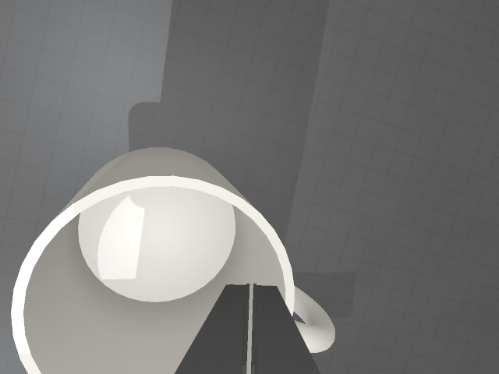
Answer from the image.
Question: Looking at this frame, how far are the fingertips from the point at (318, 34)? Spell it out.
Answer: fourteen centimetres

Question: Would the tool's pointing direction hit within 3 centimetres of the mug?
Answer: no

Question: The point at (393, 315) — how much sideways and how much up or down to line up? Spell it out.
Answer: eight centimetres to the right, then nine centimetres down

Question: How much reach is still needed along the approach axis to get level with the mug? Spell it out.
Answer: eight centimetres

Question: What is the depth gap between the gripper fingertips and the point at (393, 315), along the approach direction only? Spell it out.
Answer: eleven centimetres

